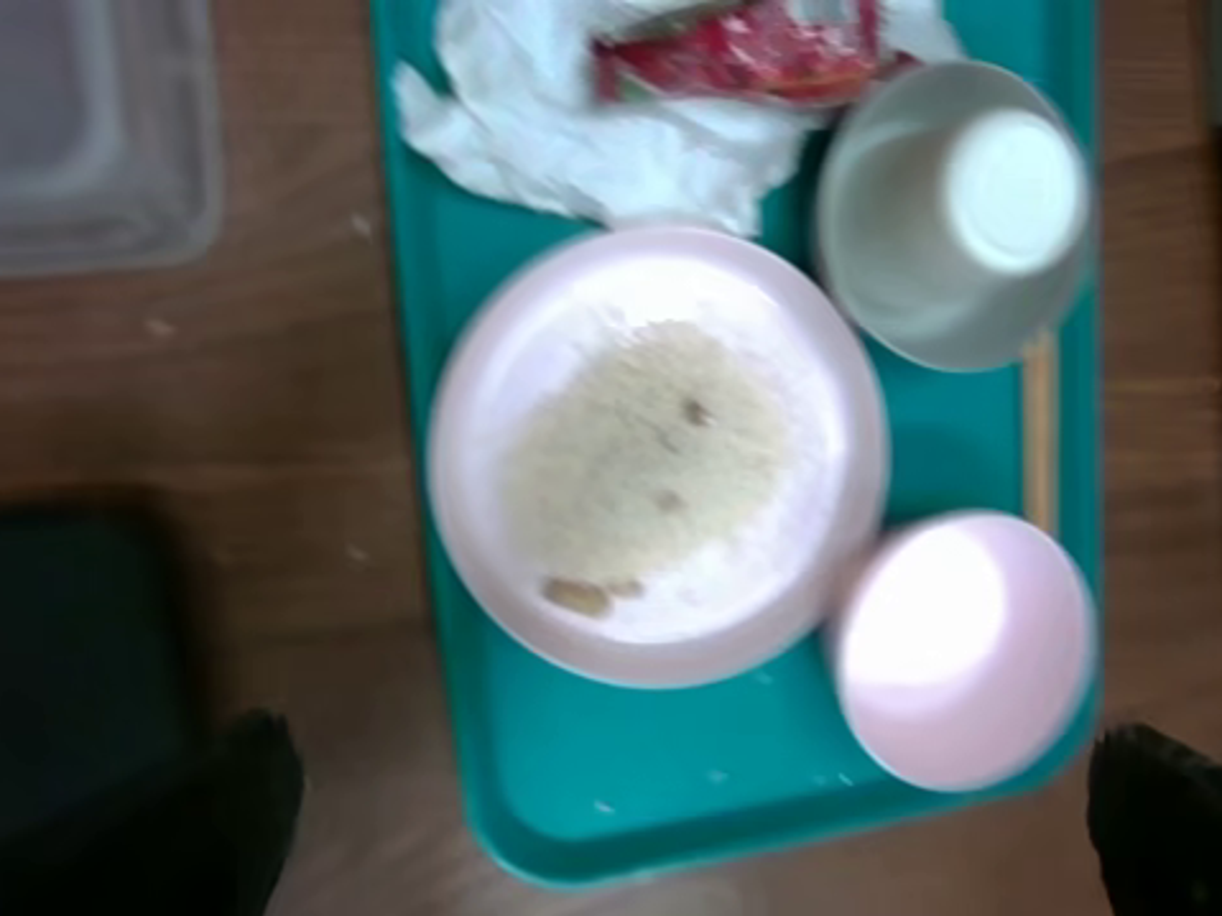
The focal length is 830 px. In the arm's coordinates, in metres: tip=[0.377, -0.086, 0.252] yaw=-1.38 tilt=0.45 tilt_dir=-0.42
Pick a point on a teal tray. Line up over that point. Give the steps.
Teal tray: at (626, 782)
Going straight down, the gripper lands at: (535, 489)
Error right in the picture ~ 0.038 m
Error up in the picture ~ -0.133 m
Picture right, in the arm's axes = (cos(yaw), sin(yaw)) = (cos(-1.38), sin(-1.38)) = (0.190, -0.982)
Picture up, in the arm's axes = (-sin(yaw), cos(yaw)) = (0.982, 0.190)
Move = error right * picture right + error up * picture up = 0.038 * (0.190, -0.982) + (-0.133) * (0.982, 0.190) = (-0.123, -0.063) m
Goal = tip + move = (0.377, -0.086) + (-0.123, -0.063) = (0.254, -0.149) m
Distance to move = sqrt((-0.123)**2 + (-0.063)**2) = 0.138 m
Lined up to begin with (within 0.02 m)? 0.138 >= 0.02, so no
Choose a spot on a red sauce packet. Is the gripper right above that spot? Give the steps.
Red sauce packet: at (789, 52)
Going straight down, the gripper lands at: (535, 489)
Error right in the picture ~ 0.092 m
Error up in the picture ~ 0.166 m
Picture right, in the arm's axes = (cos(yaw), sin(yaw)) = (cos(-1.38), sin(-1.38)) = (0.190, -0.982)
Picture up, in the arm's axes = (-sin(yaw), cos(yaw)) = (0.982, 0.190)
Move = error right * picture right + error up * picture up = 0.092 * (0.190, -0.982) + 0.166 * (0.982, 0.190) = (0.180, -0.059) m
Goal = tip + move = (0.377, -0.086) + (0.180, -0.059) = (0.557, -0.145) m
Distance to move = sqrt(0.180**2 + (-0.059)**2) = 0.189 m
Lined up (within 0.02 m)? 0.189 >= 0.02, so no
